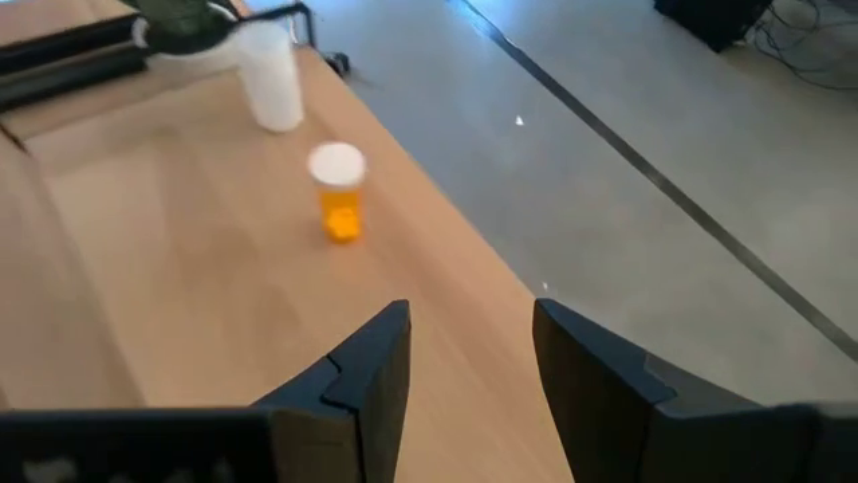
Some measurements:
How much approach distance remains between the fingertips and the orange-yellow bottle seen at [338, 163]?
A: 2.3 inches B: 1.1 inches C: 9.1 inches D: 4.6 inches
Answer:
D
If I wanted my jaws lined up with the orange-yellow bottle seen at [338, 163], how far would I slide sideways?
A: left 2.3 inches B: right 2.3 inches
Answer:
A
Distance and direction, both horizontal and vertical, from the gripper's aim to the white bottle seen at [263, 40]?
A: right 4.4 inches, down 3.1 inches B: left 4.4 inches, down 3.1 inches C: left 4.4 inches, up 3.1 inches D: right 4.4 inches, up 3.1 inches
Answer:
C
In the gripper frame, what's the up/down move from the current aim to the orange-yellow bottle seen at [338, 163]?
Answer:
Up 0.7 inches
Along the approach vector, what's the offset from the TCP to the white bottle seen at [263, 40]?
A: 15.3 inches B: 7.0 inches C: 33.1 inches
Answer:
B
